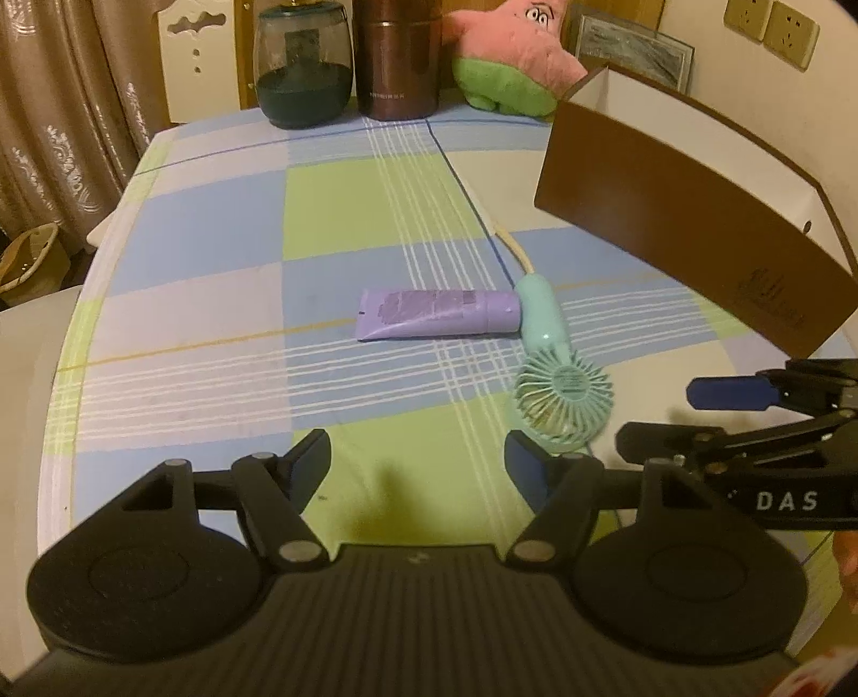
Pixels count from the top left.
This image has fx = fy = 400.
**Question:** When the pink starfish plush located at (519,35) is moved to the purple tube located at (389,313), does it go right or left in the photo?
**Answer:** left

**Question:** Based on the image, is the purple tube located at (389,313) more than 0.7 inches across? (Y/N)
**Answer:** Y

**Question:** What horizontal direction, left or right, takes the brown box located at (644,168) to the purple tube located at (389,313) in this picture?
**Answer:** left

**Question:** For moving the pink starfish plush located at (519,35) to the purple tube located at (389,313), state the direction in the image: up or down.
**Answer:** down

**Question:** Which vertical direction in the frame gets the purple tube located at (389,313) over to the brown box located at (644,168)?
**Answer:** up

